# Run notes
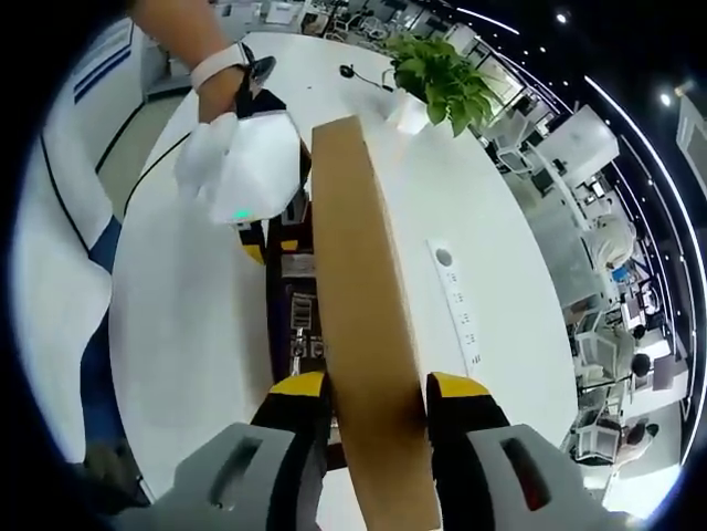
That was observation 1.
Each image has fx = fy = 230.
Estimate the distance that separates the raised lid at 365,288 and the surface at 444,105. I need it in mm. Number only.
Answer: 609
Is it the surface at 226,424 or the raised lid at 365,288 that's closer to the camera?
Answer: raised lid at 365,288
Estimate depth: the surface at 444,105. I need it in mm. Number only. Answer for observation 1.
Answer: 479
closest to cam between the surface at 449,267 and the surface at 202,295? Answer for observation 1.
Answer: surface at 202,295
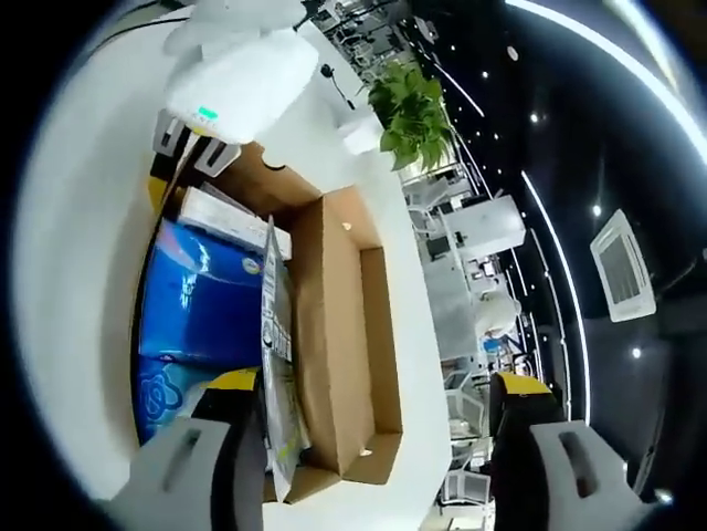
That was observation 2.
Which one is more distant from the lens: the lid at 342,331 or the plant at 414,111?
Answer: plant
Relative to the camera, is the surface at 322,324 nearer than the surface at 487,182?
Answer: Yes.
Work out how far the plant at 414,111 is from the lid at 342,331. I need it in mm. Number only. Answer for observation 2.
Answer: 577
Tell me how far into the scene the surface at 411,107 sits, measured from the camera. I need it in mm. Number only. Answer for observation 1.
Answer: 529
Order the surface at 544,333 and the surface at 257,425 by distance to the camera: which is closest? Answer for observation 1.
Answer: surface at 257,425
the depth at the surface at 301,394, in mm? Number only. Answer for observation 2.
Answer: 175
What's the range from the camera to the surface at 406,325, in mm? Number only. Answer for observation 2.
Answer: 618
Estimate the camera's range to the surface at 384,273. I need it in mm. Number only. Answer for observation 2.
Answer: 363
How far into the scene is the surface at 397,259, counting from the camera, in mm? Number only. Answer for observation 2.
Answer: 712
